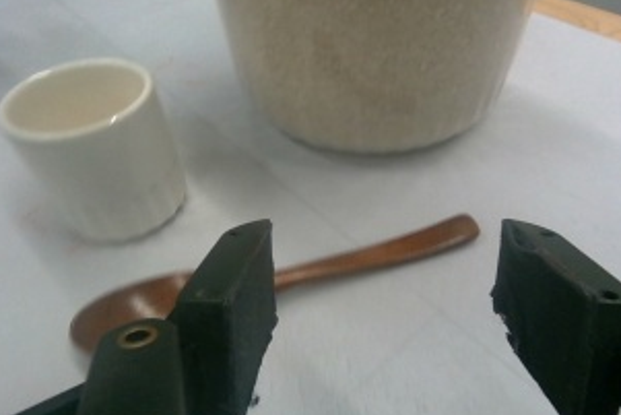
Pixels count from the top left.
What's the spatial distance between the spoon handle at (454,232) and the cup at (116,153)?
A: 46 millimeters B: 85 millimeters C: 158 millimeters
C: 158 millimeters

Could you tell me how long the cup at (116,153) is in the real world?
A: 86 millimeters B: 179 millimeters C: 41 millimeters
A: 86 millimeters

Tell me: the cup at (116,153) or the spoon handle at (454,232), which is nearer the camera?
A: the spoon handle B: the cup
B: the cup

